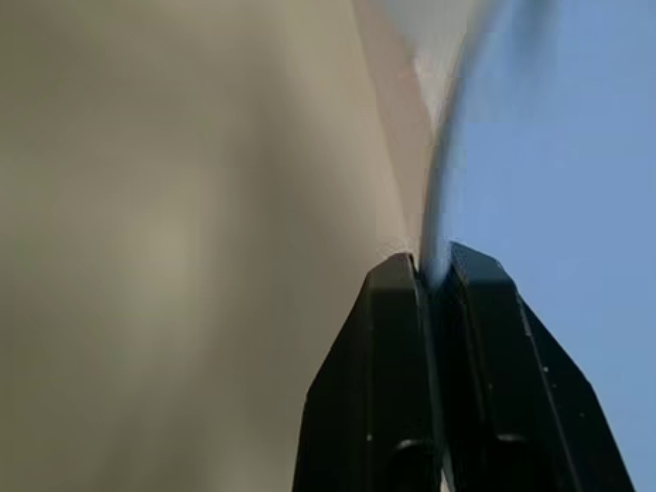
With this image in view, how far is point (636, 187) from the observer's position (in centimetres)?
11.5

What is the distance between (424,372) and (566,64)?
0.073 m

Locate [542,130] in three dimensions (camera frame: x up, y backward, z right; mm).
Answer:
(22, -105, 42)

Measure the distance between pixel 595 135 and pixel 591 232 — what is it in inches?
0.80

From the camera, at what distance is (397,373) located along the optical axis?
6.6 cm

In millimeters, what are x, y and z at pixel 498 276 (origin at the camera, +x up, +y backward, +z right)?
(-4, -77, 24)

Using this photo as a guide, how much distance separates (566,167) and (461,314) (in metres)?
0.053

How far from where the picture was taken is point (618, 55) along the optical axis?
0.111 meters

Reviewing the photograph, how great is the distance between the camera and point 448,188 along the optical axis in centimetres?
8.5

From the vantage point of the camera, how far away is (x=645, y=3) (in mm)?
111

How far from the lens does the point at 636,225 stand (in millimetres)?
115

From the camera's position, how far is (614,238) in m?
0.113

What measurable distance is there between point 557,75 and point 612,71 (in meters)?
0.016

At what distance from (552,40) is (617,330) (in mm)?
61

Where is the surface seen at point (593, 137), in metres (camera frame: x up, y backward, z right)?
(0.022, -0.110, 0.055)

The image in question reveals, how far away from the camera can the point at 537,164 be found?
0.345ft

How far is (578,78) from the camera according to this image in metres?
0.107

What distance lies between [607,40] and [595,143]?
0.069ft
